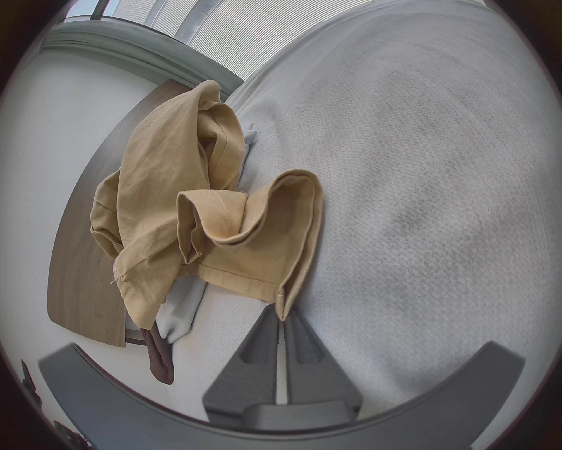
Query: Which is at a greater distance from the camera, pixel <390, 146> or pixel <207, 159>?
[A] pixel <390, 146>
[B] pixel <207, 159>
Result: B
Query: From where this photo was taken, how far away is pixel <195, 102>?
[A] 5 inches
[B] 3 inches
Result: B
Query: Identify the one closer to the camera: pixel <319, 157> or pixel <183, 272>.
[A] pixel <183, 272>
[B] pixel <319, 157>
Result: B
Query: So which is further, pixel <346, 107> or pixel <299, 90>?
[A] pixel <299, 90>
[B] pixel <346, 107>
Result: A
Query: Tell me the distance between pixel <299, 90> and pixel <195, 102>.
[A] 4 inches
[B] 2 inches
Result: A
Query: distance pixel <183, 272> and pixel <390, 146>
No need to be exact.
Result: 6 inches.
